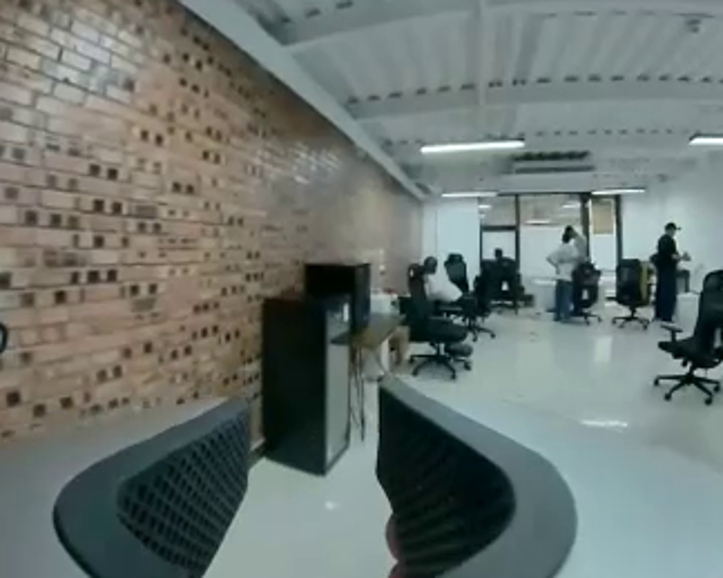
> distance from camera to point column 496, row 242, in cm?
About 563.4 cm
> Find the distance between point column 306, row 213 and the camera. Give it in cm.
About 270.1 cm
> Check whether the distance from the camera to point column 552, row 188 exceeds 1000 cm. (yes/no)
No
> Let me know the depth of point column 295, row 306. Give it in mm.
About 2083 mm
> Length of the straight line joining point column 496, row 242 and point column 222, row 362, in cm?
About 503.2 cm
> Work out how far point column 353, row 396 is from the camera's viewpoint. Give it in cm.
About 267.5 cm
